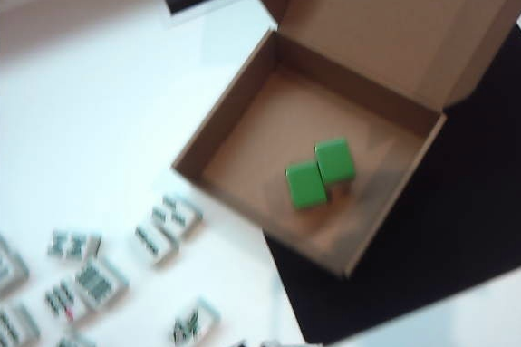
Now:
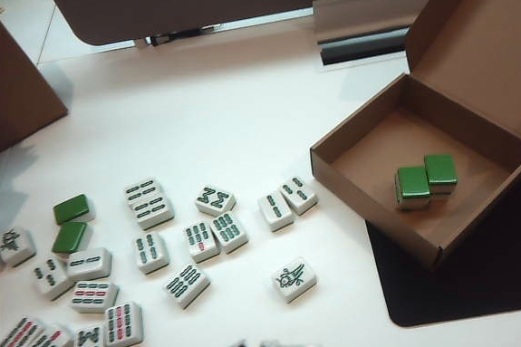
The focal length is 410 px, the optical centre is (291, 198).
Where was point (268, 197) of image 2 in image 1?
[138, 231]
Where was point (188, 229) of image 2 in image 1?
[48, 298]
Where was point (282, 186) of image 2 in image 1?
[151, 213]
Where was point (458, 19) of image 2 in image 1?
out of view
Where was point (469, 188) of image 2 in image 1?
[374, 163]
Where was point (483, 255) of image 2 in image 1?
[394, 248]
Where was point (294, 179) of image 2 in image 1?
[164, 200]
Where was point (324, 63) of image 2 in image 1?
[172, 12]
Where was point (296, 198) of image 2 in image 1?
[173, 226]
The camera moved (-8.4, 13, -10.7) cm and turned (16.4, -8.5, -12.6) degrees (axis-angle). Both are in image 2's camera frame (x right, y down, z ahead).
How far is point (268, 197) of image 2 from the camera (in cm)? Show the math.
In image 1: (138, 231)
Lens distortion: small
With the camera's turn undone = (138, 231) rotated by (-16.4, 8.5, 12.6) degrees = (181, 321)
Disparity in y = 321 - 197 = 124 px
Pixels from centre = 321 - 198 = 123 px
Depth = (focal length · move down - pixels from centre · move ahead) / disparity = (410 · 13 - 123 · (-10.7)) / 124 = (5330 - (-1316.1)) / 124 = 6646.1 / 124 = 53.6 cm
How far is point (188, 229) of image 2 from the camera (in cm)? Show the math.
In image 1: (48, 298)
Lens distortion: small
With the camera's turn undone = (48, 298) rotated by (-16.4, 8.5, 12.6) degrees = (77, 367)
Disparity in y = 367 - 229 = 138 px
Pixels from centre = 367 - 198 = 169 px
Depth = (focal length · move down - pixels from centre · move ahead) / disparity = (410 · 13 - 169 · (-10.7)) / 138 = (5330 - (-1808.3)) / 138 = 7138.3 / 138 = 51.7 cm
